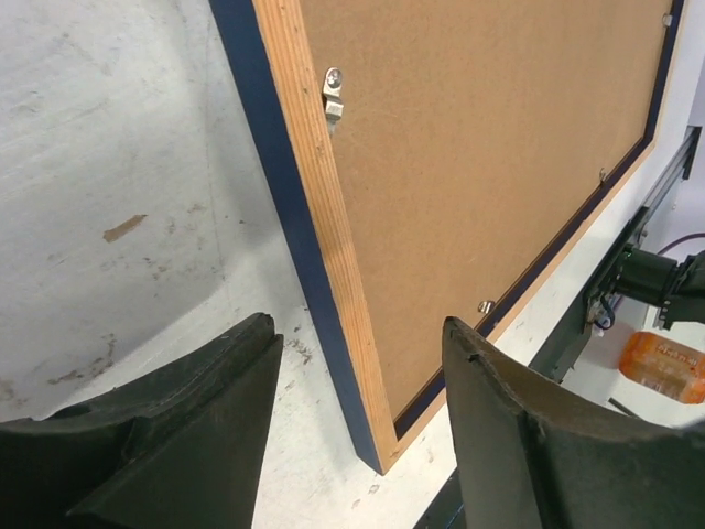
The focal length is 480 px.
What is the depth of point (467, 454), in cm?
10.6
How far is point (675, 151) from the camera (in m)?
0.667
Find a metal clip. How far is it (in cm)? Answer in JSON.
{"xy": [333, 101], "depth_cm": 15.8}
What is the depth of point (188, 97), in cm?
13.2
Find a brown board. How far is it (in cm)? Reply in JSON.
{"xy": [501, 94], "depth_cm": 24.3}
